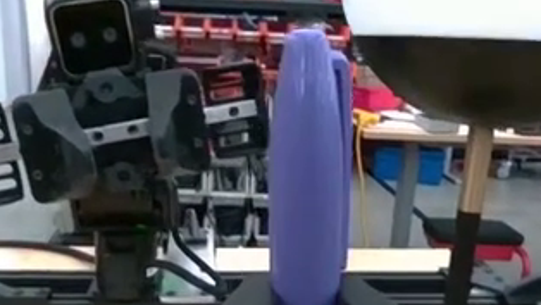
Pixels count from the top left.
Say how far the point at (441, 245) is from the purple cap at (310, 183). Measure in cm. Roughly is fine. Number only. 228
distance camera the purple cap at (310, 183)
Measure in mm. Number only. 91
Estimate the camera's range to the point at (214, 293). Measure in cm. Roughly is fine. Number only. 49
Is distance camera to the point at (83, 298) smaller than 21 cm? No
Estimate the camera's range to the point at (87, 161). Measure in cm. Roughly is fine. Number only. 26
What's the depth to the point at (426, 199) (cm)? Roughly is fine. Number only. 345
